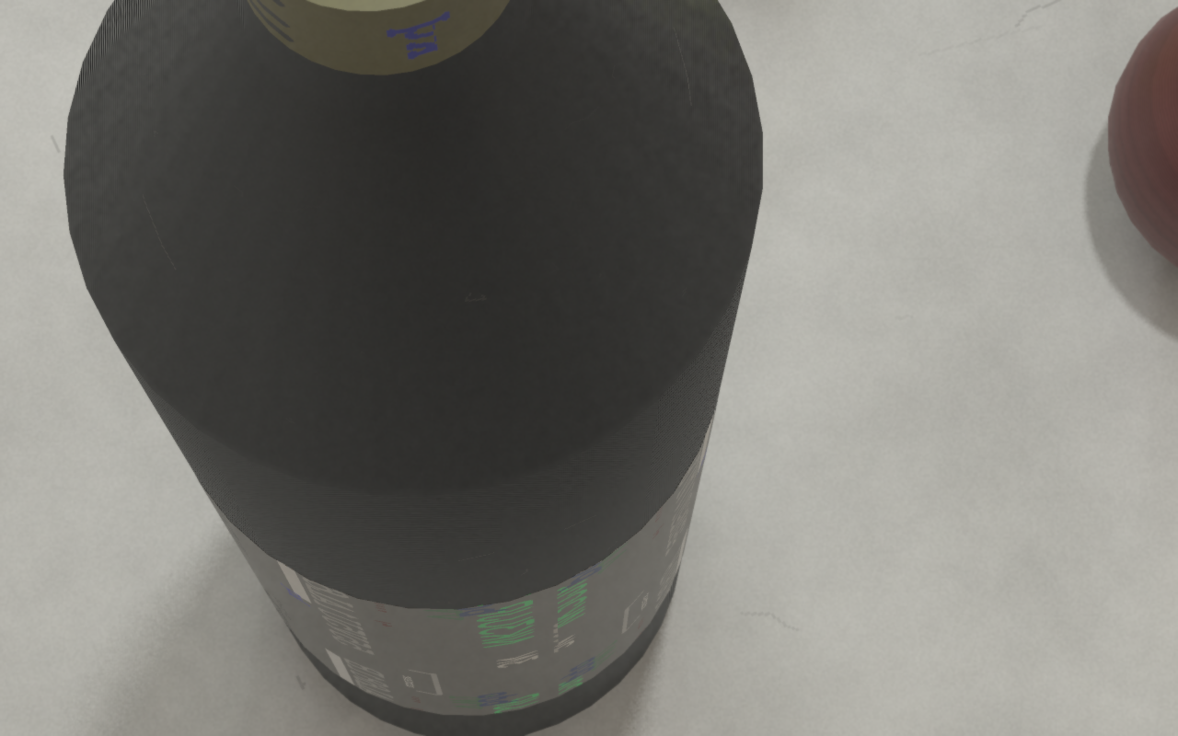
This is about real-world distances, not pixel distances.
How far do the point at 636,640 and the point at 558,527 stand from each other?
0.16m

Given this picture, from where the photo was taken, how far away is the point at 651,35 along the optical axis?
11.65 inches

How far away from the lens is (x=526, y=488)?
1.041 ft

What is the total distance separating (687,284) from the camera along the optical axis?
30.8cm

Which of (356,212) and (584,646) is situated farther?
(584,646)

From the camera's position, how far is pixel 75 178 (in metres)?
0.32

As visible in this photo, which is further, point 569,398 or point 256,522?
point 256,522

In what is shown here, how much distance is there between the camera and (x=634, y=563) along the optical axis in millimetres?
411

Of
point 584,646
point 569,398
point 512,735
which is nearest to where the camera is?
point 569,398

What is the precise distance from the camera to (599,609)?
0.43 meters

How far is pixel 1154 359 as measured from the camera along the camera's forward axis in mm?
557

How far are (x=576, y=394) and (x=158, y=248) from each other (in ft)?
0.17

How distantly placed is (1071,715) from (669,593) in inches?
3.64

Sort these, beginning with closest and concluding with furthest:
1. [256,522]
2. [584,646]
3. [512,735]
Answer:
1. [256,522]
2. [584,646]
3. [512,735]

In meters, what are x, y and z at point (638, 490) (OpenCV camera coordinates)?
(0.007, 0.017, 0.358)

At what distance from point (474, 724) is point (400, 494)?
0.21 metres

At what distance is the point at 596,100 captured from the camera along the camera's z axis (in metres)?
0.28

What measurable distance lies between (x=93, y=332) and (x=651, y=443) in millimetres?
251

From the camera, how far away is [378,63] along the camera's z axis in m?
0.25

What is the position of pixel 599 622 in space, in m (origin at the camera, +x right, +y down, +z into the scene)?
(0.002, 0.044, 0.439)

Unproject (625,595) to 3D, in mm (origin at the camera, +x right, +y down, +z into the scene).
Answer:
(6, 39, 434)

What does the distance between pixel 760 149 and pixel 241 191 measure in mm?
72

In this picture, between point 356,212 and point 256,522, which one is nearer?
point 356,212
